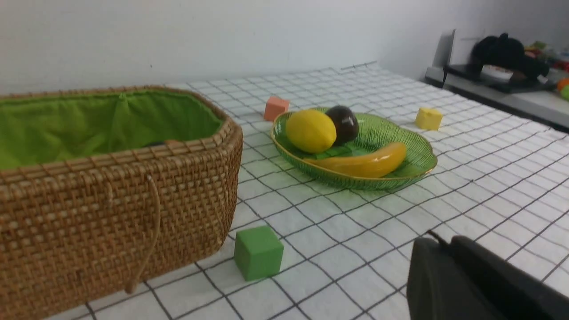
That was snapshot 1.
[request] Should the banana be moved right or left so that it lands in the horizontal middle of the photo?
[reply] left
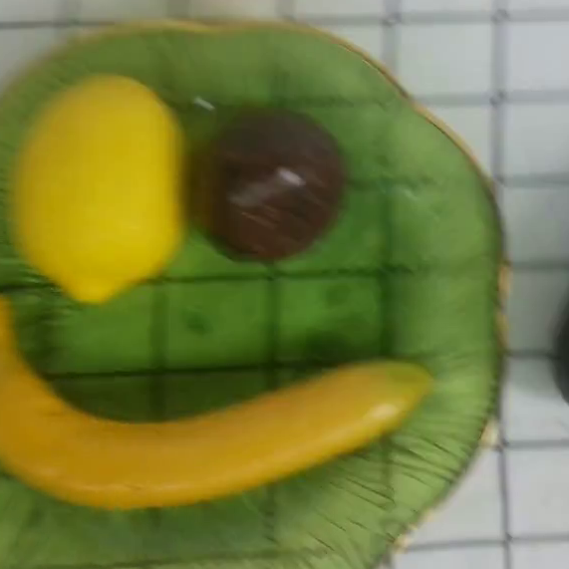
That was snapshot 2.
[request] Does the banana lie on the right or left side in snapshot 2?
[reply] left
